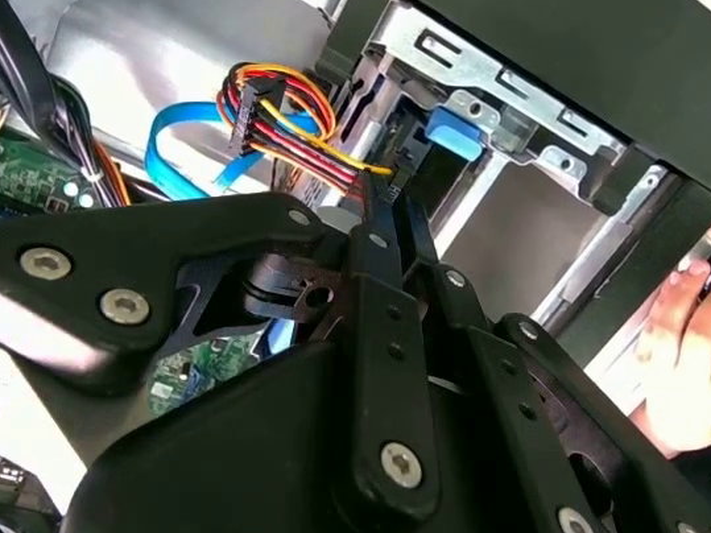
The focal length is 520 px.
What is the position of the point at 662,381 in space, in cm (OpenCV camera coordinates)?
(22.8, 8.6, 39.2)

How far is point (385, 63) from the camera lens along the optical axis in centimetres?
18.4

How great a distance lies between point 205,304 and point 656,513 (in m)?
0.085

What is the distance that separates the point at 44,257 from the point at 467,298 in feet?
0.291

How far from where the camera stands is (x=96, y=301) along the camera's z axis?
0.232ft

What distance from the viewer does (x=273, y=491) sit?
0.211 ft

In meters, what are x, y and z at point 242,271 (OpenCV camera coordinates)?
(-0.024, 0.001, 0.110)

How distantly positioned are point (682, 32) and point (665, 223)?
0.181 ft

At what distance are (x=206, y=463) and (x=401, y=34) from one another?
0.107m

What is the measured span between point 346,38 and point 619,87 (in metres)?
0.073

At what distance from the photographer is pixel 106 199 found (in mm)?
237

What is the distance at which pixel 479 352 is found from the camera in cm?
10.0

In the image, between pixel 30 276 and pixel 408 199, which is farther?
pixel 408 199

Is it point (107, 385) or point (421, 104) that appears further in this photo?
point (421, 104)

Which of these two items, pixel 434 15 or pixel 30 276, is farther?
pixel 434 15

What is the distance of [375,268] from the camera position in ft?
0.381

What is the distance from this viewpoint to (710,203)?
0.156m

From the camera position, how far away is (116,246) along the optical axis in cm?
8.1

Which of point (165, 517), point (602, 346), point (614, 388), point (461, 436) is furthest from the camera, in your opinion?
point (614, 388)

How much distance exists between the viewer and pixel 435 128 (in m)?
0.147

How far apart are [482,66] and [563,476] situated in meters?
0.100

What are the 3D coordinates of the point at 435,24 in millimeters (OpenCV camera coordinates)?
(20, -60, 126)

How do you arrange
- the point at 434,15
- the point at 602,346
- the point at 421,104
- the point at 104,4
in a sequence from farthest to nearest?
the point at 104,4 → the point at 602,346 → the point at 421,104 → the point at 434,15
